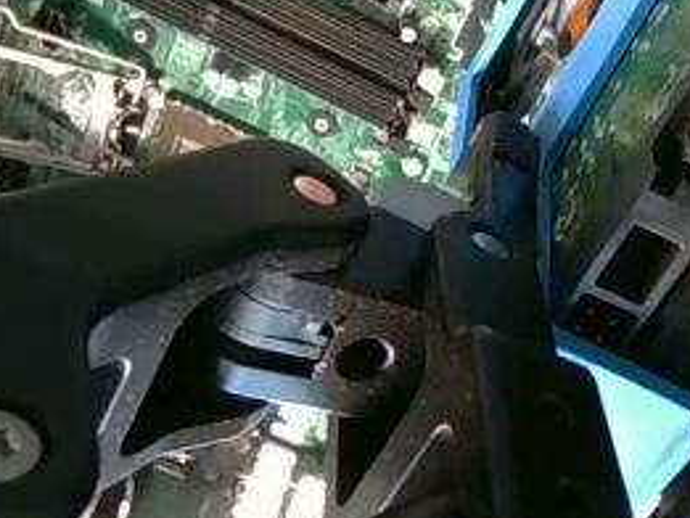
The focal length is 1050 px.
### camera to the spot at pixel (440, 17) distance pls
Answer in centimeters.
38.8 centimeters

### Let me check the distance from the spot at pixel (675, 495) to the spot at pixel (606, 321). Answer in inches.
0.9 inches

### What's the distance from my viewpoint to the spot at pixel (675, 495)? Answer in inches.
4.9 inches

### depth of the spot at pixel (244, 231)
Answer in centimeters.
10.2 centimeters

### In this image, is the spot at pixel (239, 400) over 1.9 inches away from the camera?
yes

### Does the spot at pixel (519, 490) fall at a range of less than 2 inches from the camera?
no

